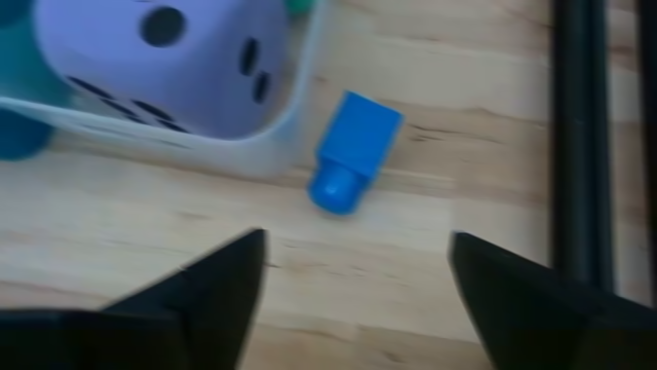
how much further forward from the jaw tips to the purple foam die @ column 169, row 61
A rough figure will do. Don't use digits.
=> thirty-four millimetres
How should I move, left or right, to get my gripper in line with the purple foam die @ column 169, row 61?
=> left
